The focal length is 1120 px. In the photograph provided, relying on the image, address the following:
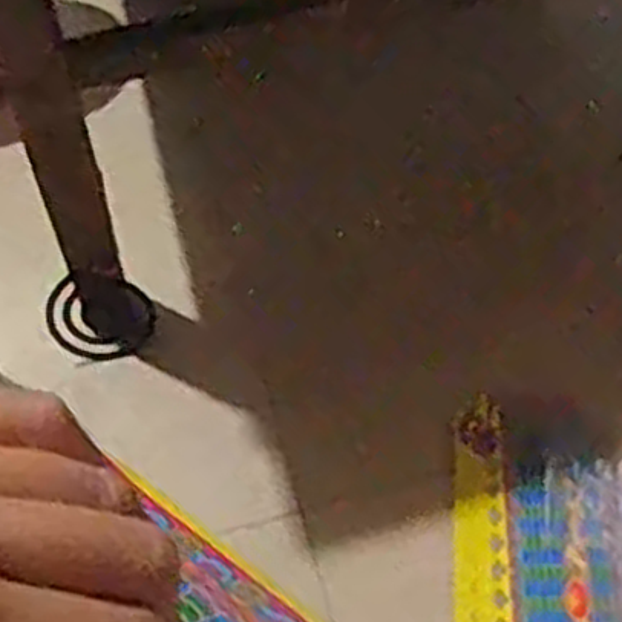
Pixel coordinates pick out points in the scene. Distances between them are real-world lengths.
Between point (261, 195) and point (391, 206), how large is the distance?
0.127 meters

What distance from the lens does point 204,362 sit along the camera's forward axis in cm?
104.2

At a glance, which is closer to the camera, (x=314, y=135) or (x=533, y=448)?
(x=533, y=448)

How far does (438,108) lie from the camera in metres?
1.029

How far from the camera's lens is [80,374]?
3.343ft

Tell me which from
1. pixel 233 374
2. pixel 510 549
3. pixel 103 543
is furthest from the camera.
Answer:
pixel 233 374

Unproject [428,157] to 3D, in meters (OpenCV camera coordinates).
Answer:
(0.109, -0.144, 1.036)

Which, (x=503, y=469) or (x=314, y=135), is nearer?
(x=503, y=469)

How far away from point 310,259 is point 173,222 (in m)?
0.139

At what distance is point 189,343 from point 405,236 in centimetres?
22.5

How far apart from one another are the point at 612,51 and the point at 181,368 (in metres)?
0.485

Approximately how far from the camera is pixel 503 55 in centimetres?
100.0

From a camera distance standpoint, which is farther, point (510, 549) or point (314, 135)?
point (314, 135)

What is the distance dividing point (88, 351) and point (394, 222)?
1.004 ft

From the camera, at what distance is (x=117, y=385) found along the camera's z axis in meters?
1.027

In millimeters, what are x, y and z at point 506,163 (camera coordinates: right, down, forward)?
(179, -135, 1017)

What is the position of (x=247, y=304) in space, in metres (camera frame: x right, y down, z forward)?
(-0.060, -0.007, 1.054)

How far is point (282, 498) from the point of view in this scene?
0.948m

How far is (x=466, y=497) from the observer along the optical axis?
3.009 ft

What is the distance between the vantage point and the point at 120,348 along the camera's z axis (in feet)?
3.431

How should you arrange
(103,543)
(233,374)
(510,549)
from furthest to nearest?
(233,374) > (510,549) > (103,543)

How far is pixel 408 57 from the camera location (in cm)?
103.7

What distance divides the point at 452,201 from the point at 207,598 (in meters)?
0.745
